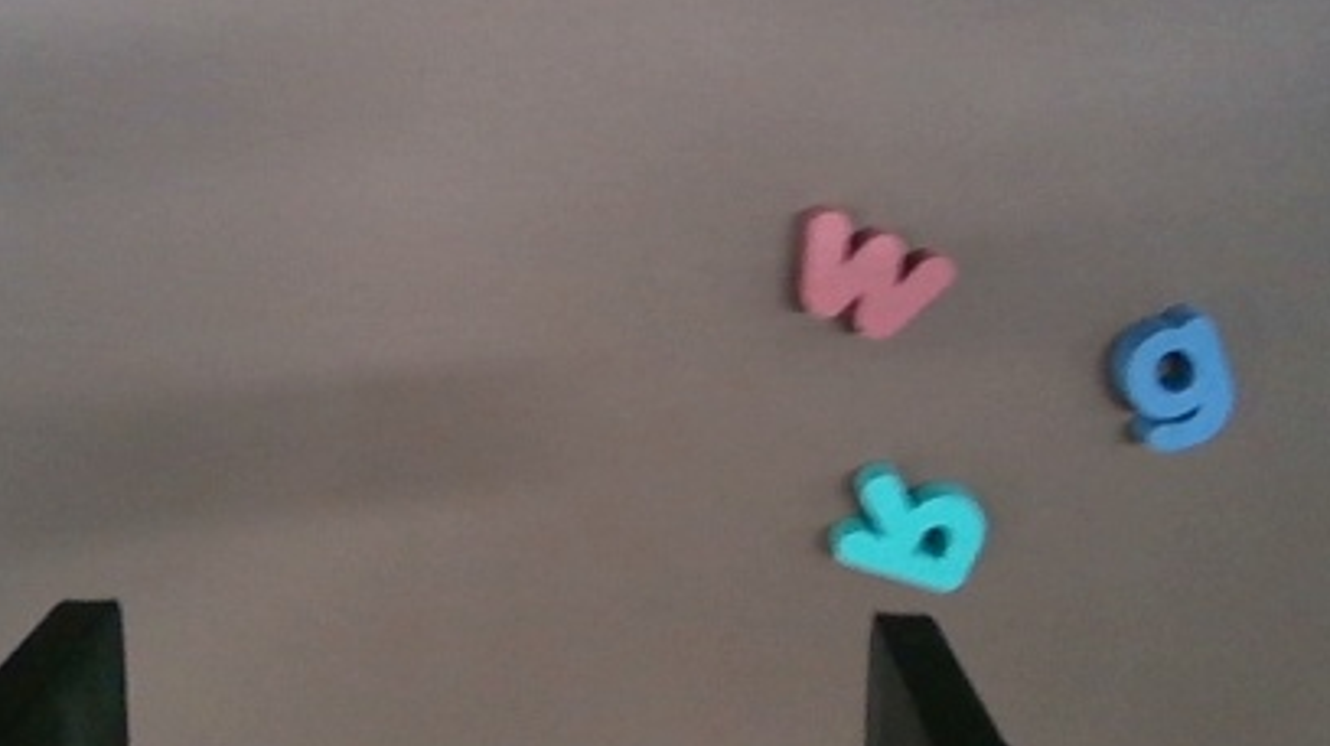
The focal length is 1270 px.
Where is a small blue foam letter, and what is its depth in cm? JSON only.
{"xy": [1171, 376], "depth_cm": 31.1}
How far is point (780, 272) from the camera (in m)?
0.300
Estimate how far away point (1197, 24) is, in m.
0.288
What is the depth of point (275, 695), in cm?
32.6
